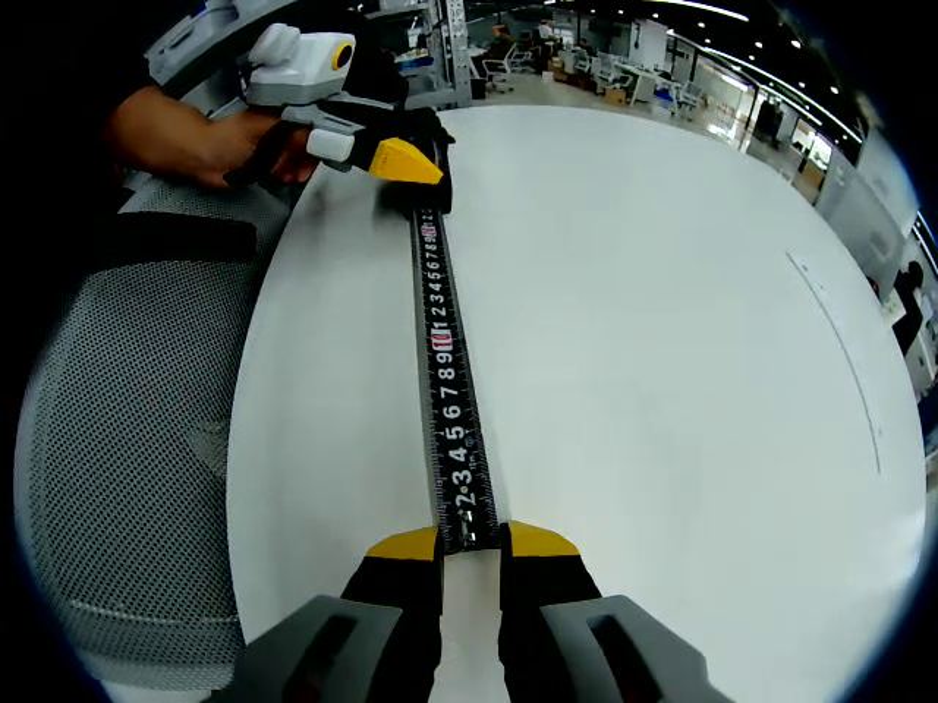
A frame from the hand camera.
narrower than 1.9 inches, the black tape measure? Yes or no? Yes.
I'd like the distance from the camera to the black tape measure. A rough figure will do. 4 inches.
